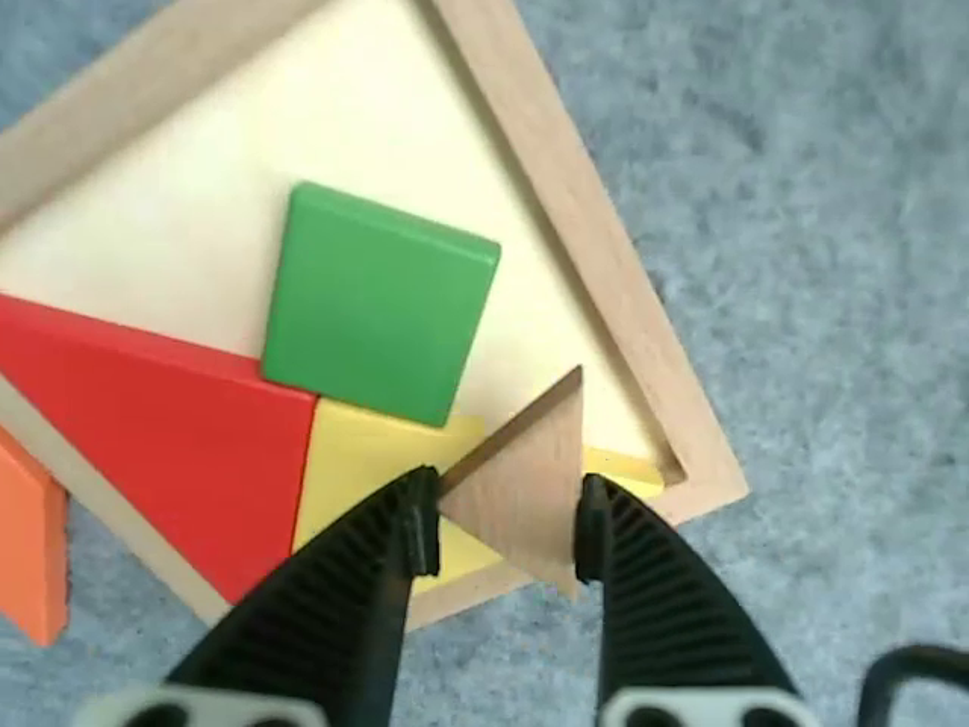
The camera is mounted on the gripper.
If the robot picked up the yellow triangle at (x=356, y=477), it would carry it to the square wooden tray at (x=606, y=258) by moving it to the right in the frame.
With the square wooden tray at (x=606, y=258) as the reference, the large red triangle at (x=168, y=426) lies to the left in the picture.
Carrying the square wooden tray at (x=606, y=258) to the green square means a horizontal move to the left in the frame.
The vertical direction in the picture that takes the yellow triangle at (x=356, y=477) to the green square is up.
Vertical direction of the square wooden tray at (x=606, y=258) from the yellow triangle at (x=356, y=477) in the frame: up
